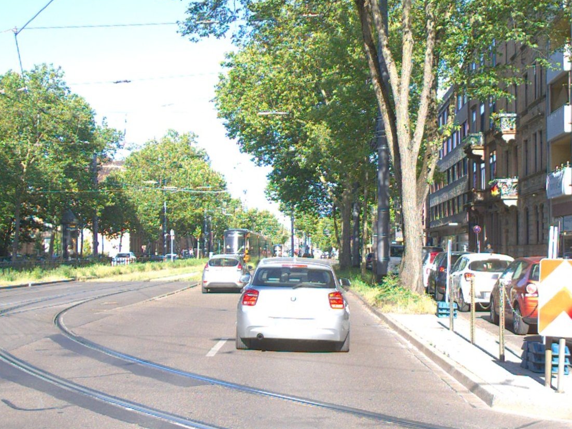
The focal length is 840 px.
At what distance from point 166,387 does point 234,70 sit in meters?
42.2

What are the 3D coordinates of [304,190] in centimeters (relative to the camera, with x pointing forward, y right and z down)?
(7791, 179, -215)

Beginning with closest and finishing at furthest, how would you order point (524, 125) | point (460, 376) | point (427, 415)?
point (427, 415), point (460, 376), point (524, 125)

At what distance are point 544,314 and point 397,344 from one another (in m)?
5.47

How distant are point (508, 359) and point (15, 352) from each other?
6.91 metres

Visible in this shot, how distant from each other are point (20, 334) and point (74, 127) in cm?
6103

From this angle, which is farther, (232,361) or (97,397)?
(232,361)

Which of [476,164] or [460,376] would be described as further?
[476,164]

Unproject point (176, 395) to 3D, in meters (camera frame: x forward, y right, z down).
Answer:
(8.54, -1.12, 1.76)

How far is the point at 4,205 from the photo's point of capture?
7605 cm

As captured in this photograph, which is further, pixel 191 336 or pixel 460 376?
pixel 191 336

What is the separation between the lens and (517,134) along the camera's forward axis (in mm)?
49741

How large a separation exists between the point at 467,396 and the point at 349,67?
32.0 metres

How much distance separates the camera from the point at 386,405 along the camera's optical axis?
26.1ft

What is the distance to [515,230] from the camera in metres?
51.1

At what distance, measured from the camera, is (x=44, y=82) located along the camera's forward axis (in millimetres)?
70492

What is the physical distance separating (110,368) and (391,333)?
671cm

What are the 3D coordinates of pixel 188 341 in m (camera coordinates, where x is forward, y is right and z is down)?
(13.55, -1.57, 1.96)

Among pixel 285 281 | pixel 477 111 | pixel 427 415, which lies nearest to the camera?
pixel 427 415

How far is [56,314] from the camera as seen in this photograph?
19.3 m

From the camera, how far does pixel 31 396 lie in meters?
8.55

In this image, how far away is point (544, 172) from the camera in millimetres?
43277

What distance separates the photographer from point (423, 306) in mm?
21000
